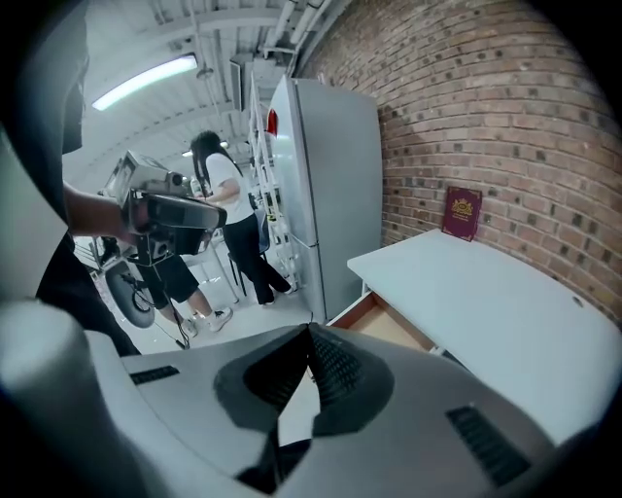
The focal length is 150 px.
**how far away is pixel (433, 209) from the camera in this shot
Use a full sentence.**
The distance from the camera to pixel (433, 209) is 61.4 centimetres.

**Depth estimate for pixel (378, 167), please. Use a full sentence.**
The estimated depth of pixel (378, 167) from the camera is 49.6 centimetres.

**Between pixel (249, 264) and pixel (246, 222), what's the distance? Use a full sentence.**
Taking depth into account, pixel (249, 264) and pixel (246, 222) are 26.3 centimetres apart.

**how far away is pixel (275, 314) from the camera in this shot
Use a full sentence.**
The camera is separated from pixel (275, 314) by 99.6 centimetres.

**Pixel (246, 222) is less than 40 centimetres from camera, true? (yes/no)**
No.

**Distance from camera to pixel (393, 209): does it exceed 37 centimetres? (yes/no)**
Yes.

